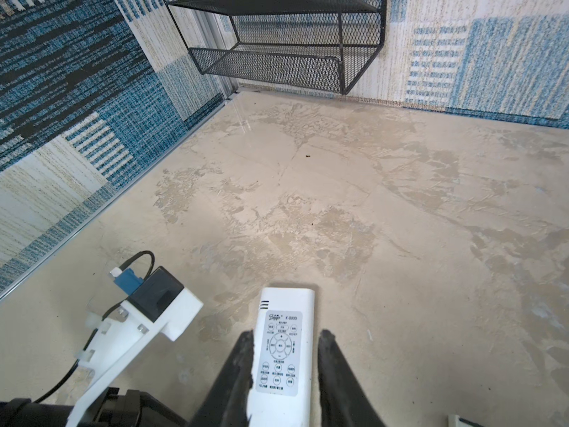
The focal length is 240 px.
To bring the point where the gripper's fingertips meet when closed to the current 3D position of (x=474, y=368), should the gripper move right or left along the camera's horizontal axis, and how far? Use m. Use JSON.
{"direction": "right", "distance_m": 0.148}

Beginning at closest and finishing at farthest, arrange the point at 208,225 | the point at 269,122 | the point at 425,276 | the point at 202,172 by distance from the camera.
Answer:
the point at 425,276 < the point at 208,225 < the point at 202,172 < the point at 269,122

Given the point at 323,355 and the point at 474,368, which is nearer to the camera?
the point at 323,355

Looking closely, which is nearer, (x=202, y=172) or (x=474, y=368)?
(x=474, y=368)

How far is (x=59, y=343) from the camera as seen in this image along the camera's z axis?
0.29 m

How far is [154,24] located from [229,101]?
0.644 ft

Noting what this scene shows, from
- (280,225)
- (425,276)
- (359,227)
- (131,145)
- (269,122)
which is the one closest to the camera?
(425,276)

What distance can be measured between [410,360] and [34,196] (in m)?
0.60

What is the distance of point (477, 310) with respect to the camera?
0.21 m

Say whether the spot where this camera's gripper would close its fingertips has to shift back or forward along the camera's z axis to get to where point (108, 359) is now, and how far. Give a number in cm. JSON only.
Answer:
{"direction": "forward", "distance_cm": 6.6}

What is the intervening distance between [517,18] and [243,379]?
1.458 ft

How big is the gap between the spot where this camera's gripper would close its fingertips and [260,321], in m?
0.15

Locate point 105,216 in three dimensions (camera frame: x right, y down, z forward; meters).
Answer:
(-0.308, 0.004, 0.415)

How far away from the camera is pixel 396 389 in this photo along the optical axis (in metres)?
0.19

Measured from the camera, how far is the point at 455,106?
37.6 cm

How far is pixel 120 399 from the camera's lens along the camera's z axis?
158mm

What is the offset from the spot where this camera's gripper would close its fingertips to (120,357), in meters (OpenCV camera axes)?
(-0.107, 0.039, 0.064)

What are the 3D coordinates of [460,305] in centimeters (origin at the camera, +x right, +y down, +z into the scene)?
(15.6, 7.6, 21.3)

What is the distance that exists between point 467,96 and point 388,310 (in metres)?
0.34

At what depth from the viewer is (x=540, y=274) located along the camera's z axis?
0.21 m

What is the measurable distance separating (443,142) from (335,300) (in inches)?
10.06

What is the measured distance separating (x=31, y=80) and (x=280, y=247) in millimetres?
463

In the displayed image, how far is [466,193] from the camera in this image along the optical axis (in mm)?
275

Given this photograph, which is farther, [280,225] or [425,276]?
[280,225]

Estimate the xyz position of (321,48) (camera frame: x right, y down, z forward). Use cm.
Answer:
(6.4, -26.8, 41.2)

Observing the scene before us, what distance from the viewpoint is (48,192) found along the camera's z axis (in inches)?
17.05

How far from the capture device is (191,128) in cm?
55.8
